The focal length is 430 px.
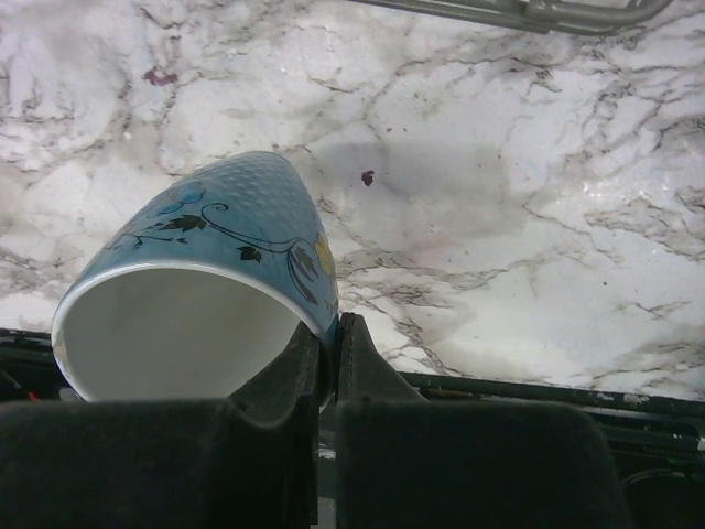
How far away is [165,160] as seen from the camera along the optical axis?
0.963ft

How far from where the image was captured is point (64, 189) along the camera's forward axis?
332mm

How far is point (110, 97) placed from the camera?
285 mm

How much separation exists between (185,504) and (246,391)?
1.86 inches

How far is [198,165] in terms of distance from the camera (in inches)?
11.31

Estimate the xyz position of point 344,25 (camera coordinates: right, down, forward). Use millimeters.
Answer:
(-6, -127, 225)

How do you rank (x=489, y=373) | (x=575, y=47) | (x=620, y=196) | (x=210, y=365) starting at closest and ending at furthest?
(x=210, y=365)
(x=575, y=47)
(x=620, y=196)
(x=489, y=373)

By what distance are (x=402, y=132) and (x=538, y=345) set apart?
0.155 meters

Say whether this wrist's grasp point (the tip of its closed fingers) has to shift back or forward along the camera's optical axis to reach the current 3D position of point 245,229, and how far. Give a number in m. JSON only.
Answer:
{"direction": "back", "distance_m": 0.030}

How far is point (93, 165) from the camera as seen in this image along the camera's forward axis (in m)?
0.314

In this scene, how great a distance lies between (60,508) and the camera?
29 mm

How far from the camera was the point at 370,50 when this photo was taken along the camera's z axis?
227 millimetres

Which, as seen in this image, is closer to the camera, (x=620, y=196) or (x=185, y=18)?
(x=620, y=196)

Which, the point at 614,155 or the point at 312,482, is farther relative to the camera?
the point at 614,155

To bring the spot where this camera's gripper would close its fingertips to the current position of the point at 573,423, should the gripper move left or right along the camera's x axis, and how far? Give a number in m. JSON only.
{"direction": "right", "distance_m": 0.022}

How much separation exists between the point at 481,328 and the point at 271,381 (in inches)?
8.37

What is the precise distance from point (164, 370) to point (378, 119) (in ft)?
0.555

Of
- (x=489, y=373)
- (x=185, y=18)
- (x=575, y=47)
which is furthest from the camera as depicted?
(x=489, y=373)

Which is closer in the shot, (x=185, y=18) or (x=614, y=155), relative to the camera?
(x=614, y=155)

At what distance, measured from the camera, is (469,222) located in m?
0.250

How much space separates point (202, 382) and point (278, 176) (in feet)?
0.265

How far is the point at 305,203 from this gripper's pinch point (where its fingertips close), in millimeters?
46

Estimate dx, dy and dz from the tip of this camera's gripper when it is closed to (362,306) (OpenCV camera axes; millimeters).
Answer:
(11, 7, 147)

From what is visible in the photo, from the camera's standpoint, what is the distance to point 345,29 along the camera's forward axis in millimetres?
226

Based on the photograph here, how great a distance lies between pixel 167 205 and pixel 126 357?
0.176 feet

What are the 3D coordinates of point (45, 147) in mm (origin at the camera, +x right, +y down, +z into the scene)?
(-233, -90, 320)

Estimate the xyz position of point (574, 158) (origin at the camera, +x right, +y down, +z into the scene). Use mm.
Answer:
(112, -56, 220)
